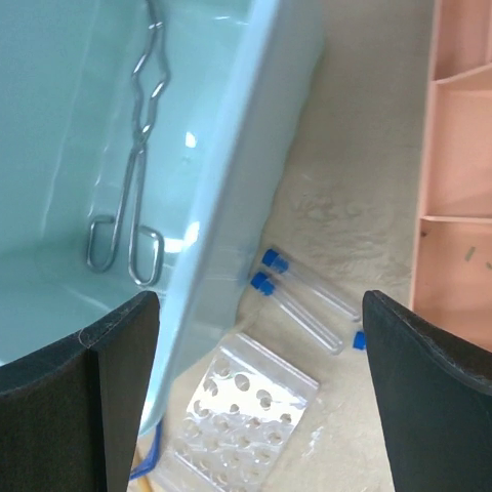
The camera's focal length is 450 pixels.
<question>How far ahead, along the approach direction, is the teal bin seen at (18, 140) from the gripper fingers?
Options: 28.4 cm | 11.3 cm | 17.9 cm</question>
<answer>17.9 cm</answer>
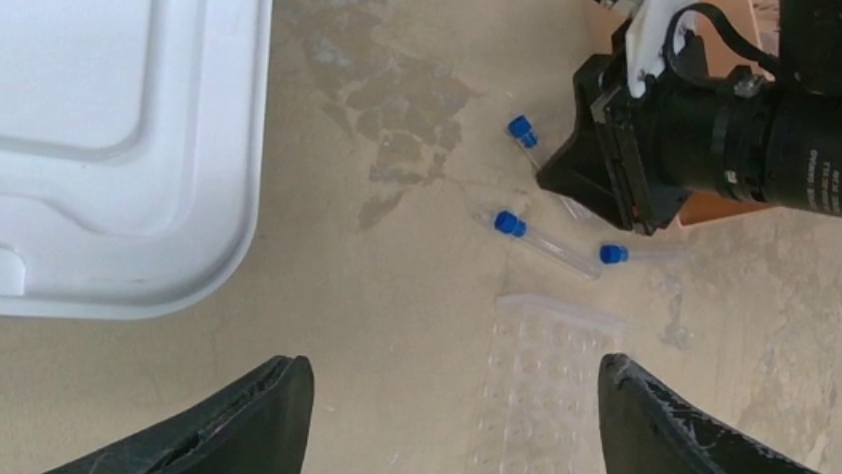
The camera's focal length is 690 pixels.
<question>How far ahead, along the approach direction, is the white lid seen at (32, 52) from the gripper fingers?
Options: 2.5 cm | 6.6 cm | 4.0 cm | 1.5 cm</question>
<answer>6.6 cm</answer>
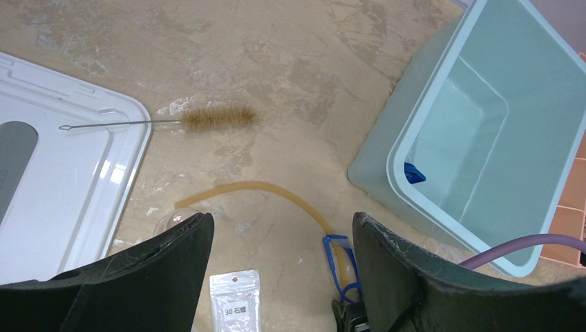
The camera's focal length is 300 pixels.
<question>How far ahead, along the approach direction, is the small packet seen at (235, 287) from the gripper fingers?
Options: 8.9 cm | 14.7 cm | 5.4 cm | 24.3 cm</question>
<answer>5.4 cm</answer>
